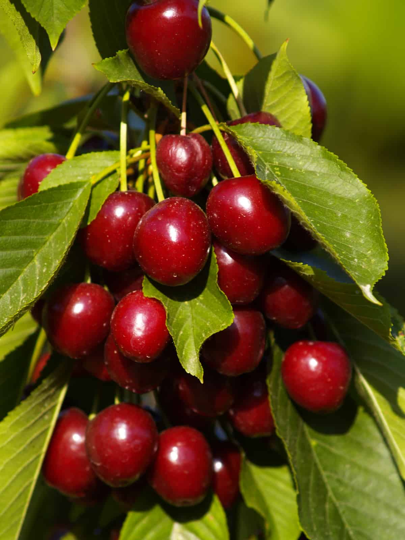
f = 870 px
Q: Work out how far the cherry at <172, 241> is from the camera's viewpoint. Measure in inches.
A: ~9.4 inches
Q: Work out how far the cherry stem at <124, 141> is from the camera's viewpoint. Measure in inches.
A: ~10.5 inches
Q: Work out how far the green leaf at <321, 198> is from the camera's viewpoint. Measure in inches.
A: ~9.5 inches
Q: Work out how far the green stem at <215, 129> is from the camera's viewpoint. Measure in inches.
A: ~10.0 inches
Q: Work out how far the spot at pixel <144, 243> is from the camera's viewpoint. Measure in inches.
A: ~9.5 inches
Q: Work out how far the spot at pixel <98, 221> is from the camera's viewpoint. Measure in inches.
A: ~10.0 inches
